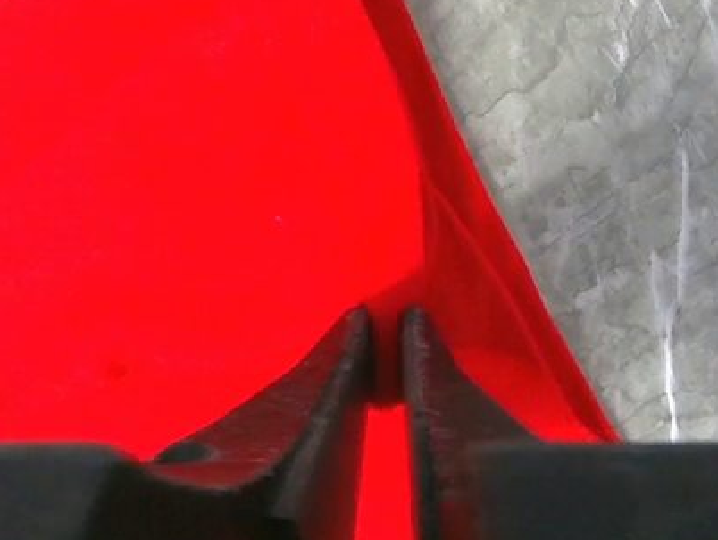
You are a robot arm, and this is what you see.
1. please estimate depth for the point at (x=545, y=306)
15.2 centimeters
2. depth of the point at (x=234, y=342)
16.4 centimeters
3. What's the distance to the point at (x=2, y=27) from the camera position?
15.1 centimeters
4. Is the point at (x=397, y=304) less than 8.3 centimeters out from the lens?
nope
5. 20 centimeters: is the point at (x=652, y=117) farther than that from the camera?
nope
